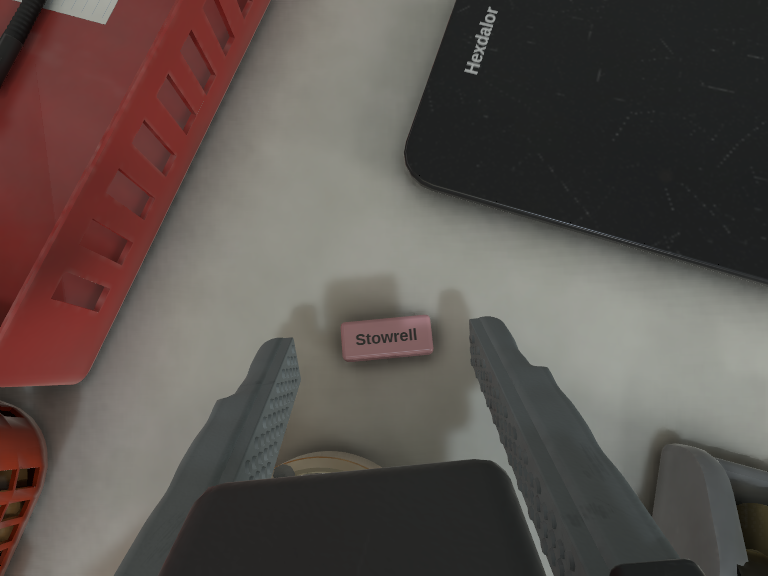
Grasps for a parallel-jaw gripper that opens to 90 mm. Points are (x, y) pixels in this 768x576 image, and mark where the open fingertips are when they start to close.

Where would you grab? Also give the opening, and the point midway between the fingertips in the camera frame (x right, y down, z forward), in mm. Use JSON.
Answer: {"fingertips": [[385, 299], [389, 383]], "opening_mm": 40, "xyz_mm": [2, 25, 232]}

